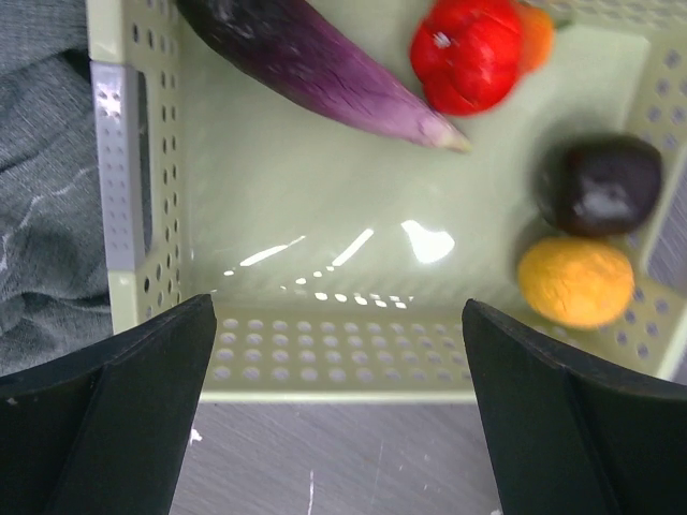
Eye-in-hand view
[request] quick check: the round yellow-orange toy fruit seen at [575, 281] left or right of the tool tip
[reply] right
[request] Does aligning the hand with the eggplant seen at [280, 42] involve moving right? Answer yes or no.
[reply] no
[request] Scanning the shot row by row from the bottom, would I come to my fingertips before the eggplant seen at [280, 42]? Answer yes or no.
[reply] yes
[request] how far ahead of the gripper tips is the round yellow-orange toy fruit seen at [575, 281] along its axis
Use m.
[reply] 0.061 metres
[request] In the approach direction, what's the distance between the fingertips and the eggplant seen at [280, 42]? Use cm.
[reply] 11.1 centimetres
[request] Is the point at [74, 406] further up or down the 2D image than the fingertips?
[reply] down
